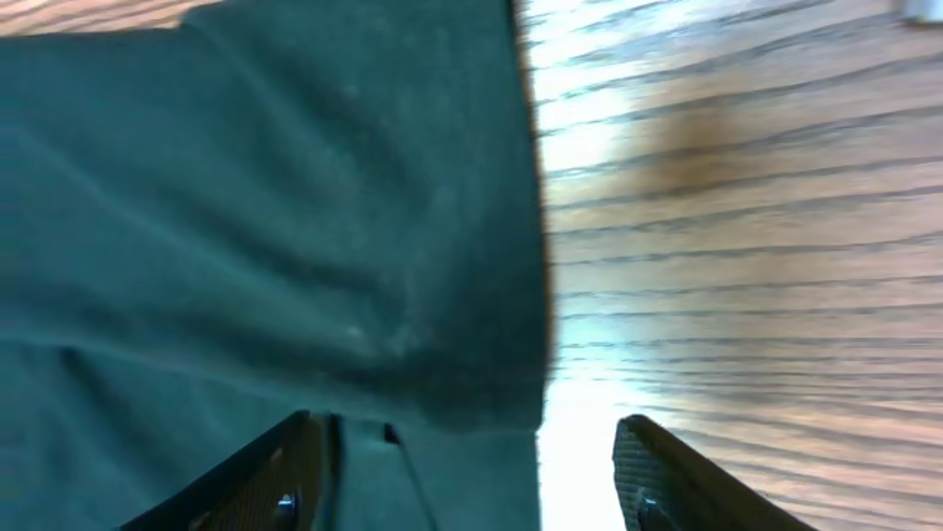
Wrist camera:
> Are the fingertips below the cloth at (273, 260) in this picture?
yes
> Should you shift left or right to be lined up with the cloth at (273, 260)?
left
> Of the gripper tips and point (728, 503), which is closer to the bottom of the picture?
point (728, 503)
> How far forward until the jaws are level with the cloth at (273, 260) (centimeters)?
9
